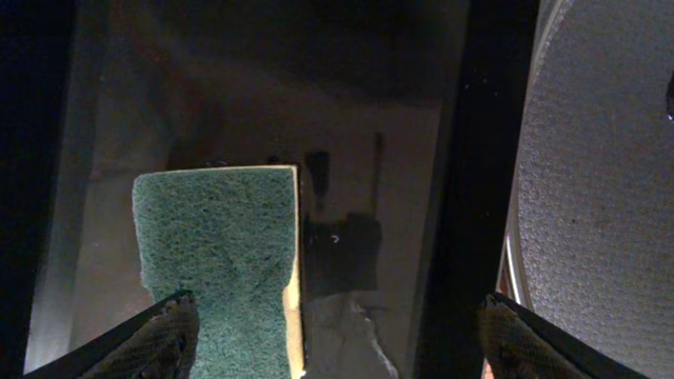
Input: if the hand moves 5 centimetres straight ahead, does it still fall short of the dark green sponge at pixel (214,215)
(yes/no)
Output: No
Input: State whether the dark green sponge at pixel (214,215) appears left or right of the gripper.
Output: Left
